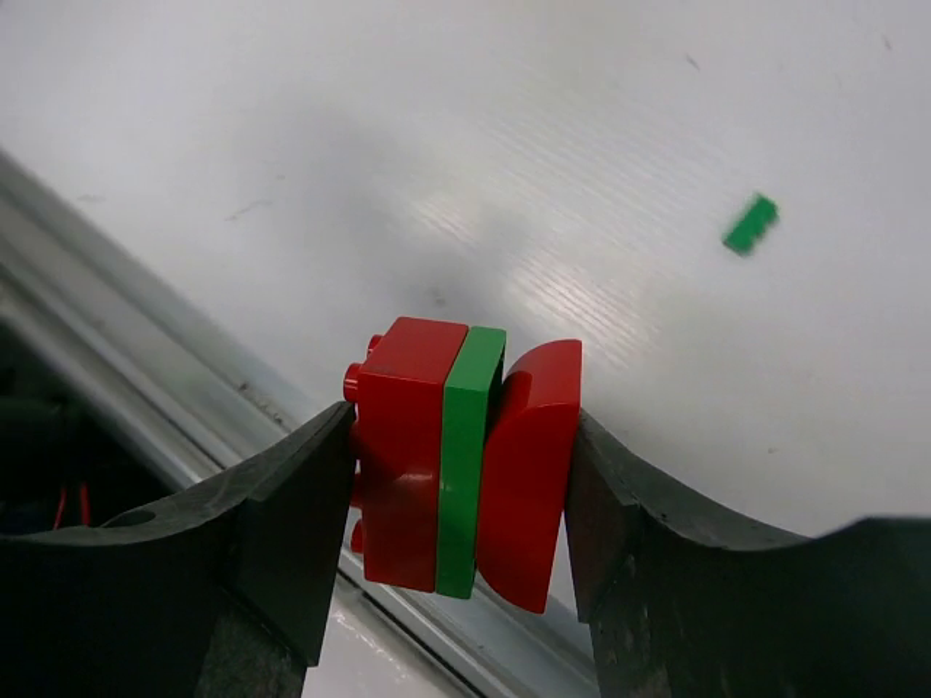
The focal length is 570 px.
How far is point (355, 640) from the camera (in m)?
0.277
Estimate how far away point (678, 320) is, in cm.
25.3
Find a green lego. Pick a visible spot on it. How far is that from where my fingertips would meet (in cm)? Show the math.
Where the fingertips would meet: at (455, 418), depth ≈ 14.9 cm
Green lego: at (473, 384), depth ≈ 12.0 cm
Ahead = object depth - fingertip depth = 12.0 - 14.9 = -2.9 cm
Right of the fingertips ≈ 0.5 cm
Down from the fingertips ≈ -1.1 cm
Distance = √(ahead² + right² + down²) = √((-2.9)² + 0.5² + (-1.1)²) = 3.1 cm
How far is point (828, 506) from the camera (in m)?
0.231
